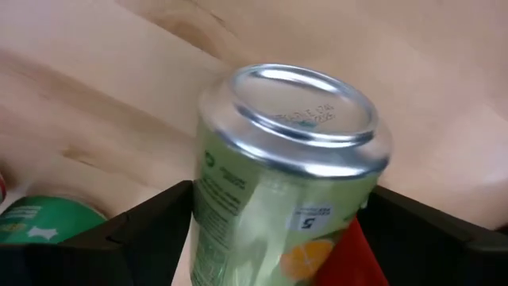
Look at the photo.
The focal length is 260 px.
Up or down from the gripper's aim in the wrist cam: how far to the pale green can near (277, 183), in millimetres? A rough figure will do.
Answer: 17 mm up in the tool frame.
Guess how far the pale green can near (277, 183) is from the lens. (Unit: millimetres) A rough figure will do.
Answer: The pale green can near (277, 183) sits about 79 mm away.
